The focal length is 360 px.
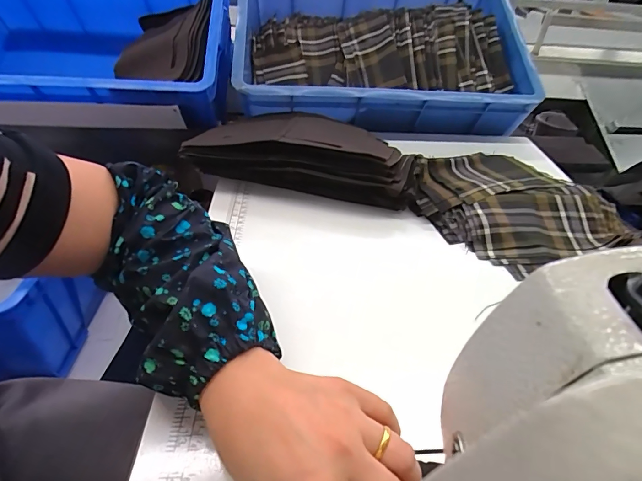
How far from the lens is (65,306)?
2.073 ft

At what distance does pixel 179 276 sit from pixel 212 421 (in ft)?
0.360

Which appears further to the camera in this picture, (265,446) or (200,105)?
(200,105)

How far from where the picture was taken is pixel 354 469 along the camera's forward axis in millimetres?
197

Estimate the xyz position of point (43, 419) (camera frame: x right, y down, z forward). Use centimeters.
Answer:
(-28.0, 18.1, 37.7)

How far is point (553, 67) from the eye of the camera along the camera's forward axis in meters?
1.046

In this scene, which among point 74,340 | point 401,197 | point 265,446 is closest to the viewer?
point 265,446

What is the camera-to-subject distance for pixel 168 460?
9.81 inches

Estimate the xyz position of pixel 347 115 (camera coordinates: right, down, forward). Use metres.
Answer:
(0.048, -0.218, 0.630)

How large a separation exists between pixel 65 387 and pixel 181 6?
0.676 metres

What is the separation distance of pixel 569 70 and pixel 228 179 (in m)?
1.095

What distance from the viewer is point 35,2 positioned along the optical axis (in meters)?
0.698

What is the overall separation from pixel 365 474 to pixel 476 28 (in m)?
0.787

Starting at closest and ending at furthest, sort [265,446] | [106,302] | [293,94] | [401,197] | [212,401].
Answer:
[265,446] < [212,401] < [401,197] < [293,94] < [106,302]

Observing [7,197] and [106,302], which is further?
[106,302]

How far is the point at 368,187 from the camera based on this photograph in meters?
0.450

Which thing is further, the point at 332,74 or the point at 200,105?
the point at 332,74

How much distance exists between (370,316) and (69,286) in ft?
1.755

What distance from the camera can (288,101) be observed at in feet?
1.922

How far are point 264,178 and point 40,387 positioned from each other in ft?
1.196

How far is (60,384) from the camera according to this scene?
0.451 metres

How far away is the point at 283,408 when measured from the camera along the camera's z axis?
21.9cm

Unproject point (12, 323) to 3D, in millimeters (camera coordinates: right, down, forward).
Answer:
(-432, 116, 524)
